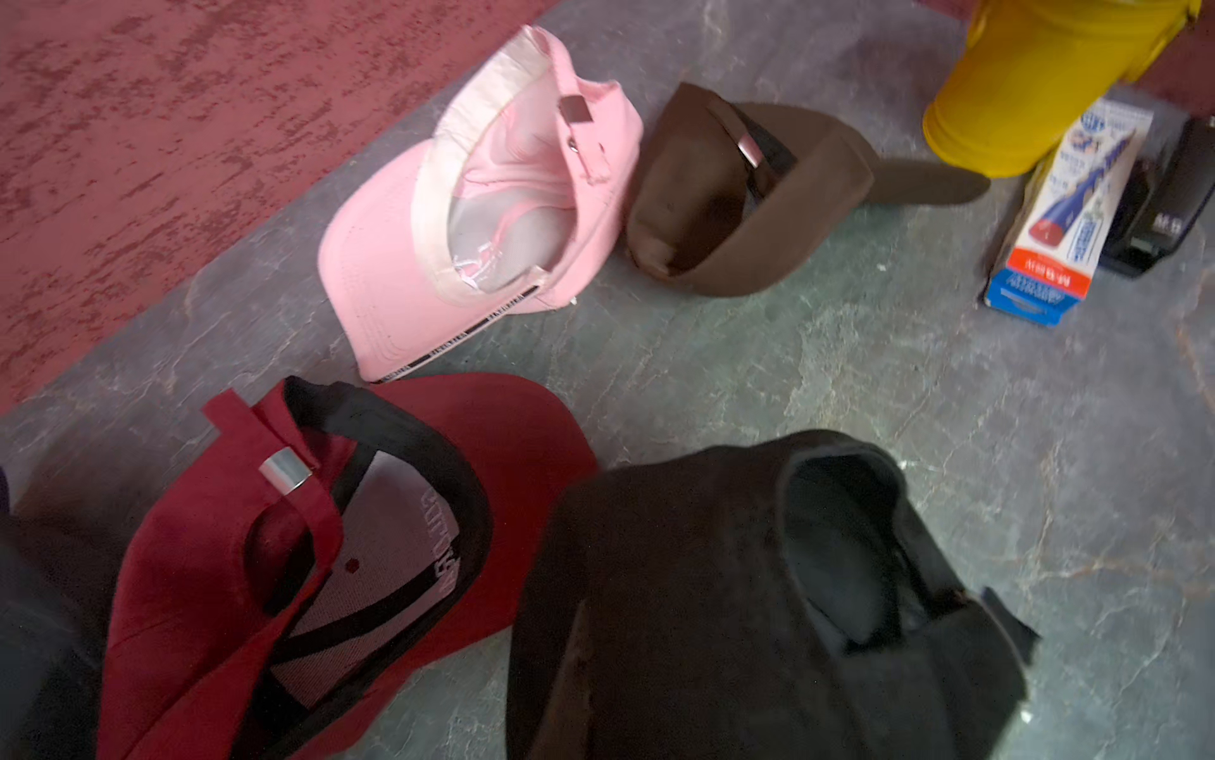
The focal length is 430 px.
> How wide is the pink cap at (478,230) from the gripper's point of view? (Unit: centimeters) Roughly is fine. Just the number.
17
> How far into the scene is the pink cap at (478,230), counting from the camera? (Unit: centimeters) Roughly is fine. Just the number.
36
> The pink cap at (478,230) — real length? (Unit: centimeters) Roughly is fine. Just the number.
27
